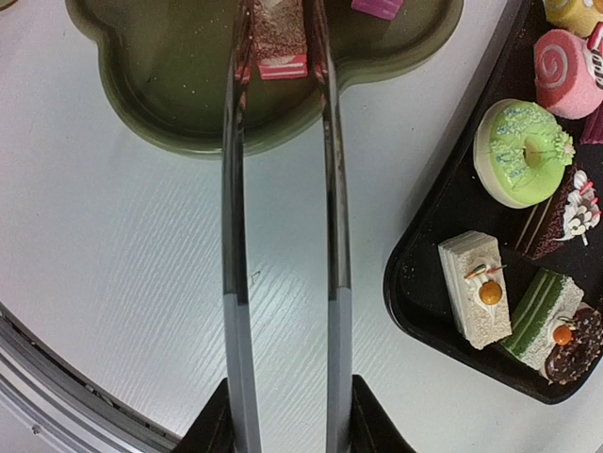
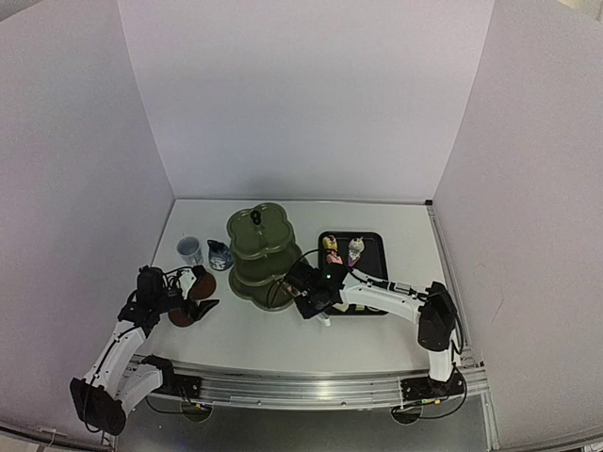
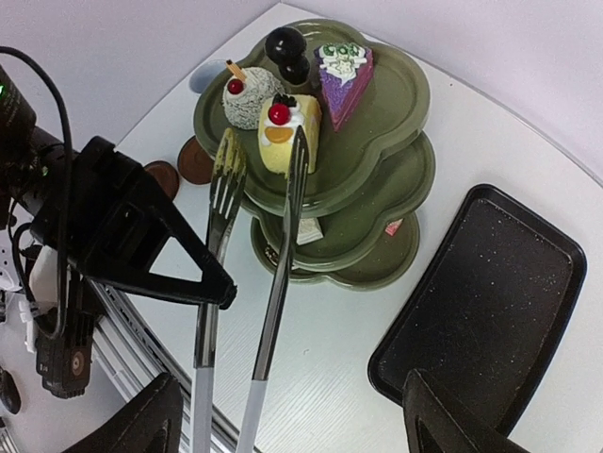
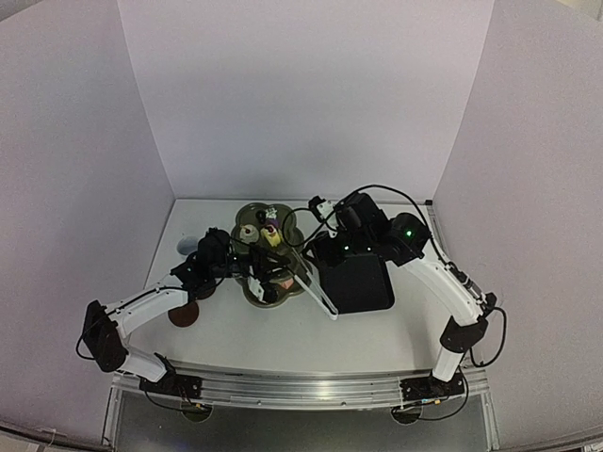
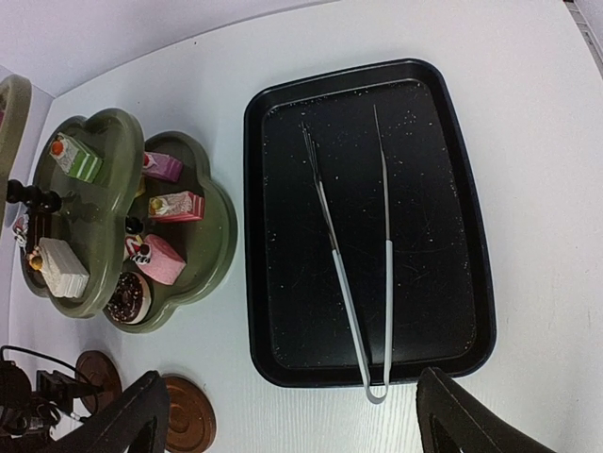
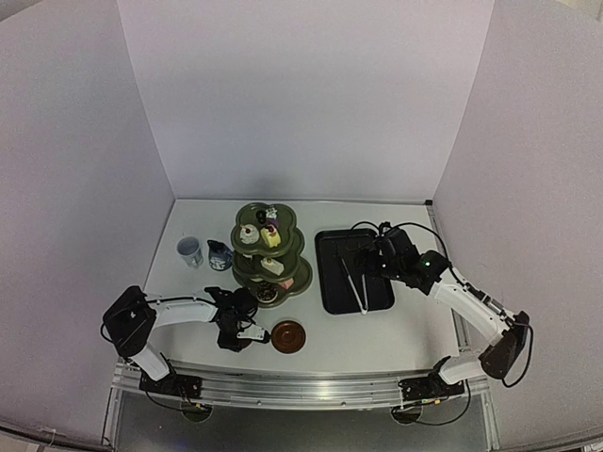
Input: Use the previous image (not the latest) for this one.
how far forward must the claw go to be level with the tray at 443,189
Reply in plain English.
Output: 0.234 m more.
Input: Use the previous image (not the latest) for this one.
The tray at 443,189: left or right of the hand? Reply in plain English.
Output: That's right.
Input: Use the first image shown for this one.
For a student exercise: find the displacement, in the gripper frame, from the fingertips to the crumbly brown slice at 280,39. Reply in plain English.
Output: Approximately 0.005 m to the left, 0.108 m up and 0.105 m forward.
